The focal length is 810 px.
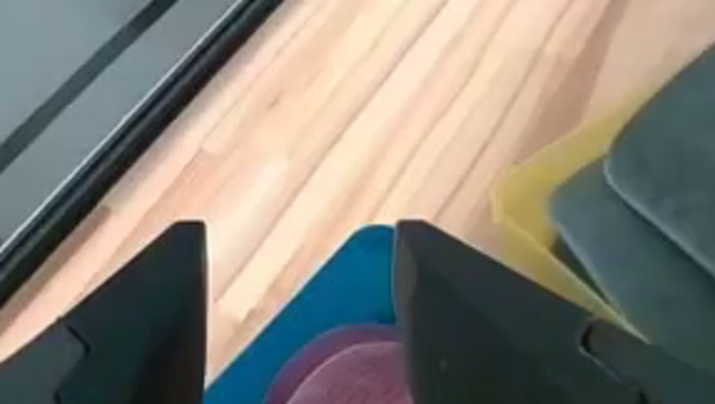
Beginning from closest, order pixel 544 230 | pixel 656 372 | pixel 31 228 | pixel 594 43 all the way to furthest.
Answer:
1. pixel 656 372
2. pixel 544 230
3. pixel 31 228
4. pixel 594 43

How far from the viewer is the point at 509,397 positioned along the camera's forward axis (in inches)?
3.00

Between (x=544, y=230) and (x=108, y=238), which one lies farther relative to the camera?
(x=108, y=238)

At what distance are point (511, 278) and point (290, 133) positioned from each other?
54.5 centimetres

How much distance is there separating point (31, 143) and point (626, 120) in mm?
1746

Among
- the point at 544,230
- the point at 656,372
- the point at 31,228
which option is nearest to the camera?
the point at 656,372

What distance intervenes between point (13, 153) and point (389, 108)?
1.613m

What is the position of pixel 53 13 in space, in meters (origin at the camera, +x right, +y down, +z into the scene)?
(-0.931, -0.574, 2.330)

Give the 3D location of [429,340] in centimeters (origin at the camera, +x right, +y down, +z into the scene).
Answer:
(0.8, 1.5, 9.5)

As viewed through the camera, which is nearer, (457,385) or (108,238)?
(457,385)

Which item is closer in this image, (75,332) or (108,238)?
(75,332)

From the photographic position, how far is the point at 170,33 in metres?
2.219

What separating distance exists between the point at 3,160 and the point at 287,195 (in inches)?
63.29

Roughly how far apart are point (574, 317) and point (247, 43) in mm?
642

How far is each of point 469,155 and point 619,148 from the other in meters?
0.125

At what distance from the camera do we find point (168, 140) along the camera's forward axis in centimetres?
62.9

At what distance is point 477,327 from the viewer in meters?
0.081

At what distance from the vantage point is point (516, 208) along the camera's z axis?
0.502m

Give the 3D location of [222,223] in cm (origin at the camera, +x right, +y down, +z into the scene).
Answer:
(-9.8, 1.5, 57.8)

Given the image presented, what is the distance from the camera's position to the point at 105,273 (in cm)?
55.9

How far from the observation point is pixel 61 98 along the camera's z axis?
2085 millimetres

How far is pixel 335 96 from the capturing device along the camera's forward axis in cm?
64.8

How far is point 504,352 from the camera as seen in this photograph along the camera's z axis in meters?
0.076
